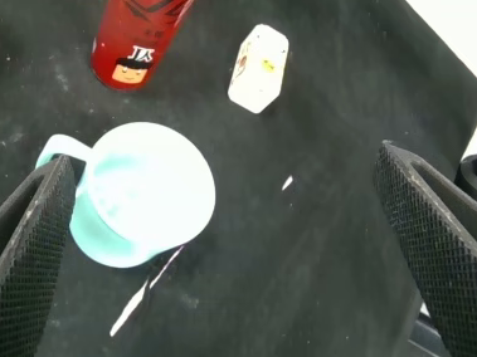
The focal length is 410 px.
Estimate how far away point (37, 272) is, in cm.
8.7
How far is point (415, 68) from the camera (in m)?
0.621
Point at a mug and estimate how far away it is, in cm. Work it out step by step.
Location: (142, 191)
Opposite edges: (107, 133), (164, 250)
Size in pixels = √((164 − 107)² + (250 − 133)²) = 130 px
Real size ≈ 7.5 cm
Depth = focal length × real size ÷ size in pixels = 410 × 7.5 ÷ 130 = 23.7 cm
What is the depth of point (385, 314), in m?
0.406
